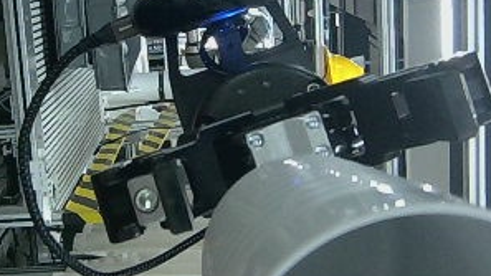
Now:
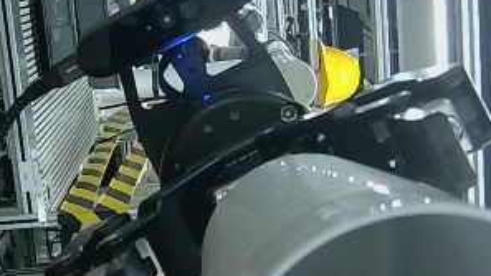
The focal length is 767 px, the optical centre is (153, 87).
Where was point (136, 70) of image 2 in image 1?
moved
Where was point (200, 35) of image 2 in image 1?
moved
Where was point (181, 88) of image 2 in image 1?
moved
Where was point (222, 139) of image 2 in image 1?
moved
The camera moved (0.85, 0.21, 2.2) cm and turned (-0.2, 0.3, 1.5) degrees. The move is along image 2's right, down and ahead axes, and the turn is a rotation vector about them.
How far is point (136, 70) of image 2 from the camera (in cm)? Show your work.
Same point in image 1: it moved, so can't triangulate
Estimated depth ~ 34.6 cm
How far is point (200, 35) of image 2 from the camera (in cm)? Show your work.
Same point in image 1: it moved, so can't triangulate
Estimated depth ~ 33.6 cm
